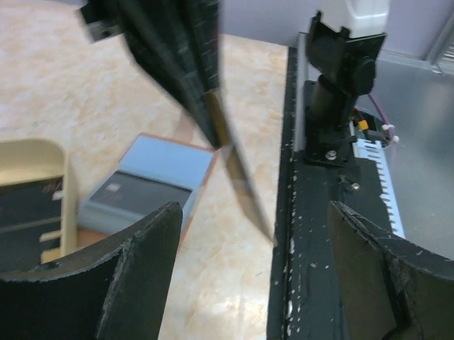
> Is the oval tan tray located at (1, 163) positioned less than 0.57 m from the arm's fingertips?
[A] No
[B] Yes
[B]
